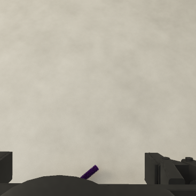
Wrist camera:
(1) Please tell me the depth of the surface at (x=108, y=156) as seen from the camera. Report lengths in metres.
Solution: 0.292 m
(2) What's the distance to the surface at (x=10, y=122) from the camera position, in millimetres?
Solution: 310 mm
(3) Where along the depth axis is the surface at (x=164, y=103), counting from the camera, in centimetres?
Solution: 34.0 cm
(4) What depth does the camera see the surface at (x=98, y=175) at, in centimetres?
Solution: 28.0 cm
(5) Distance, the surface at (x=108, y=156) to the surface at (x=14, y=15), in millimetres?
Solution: 328 mm
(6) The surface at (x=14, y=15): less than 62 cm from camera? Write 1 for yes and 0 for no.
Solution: 1
